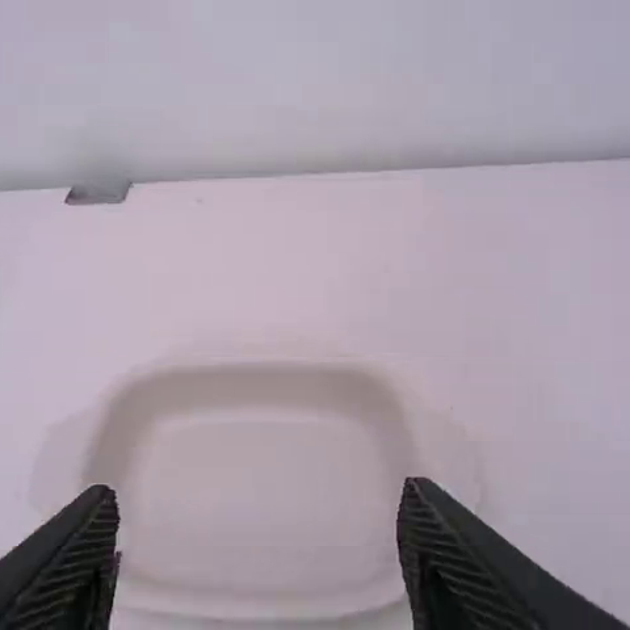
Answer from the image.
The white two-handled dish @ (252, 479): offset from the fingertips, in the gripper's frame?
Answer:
0.4 cm left; 14.8 cm down; 16.6 cm forward
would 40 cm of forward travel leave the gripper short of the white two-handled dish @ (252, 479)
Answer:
no
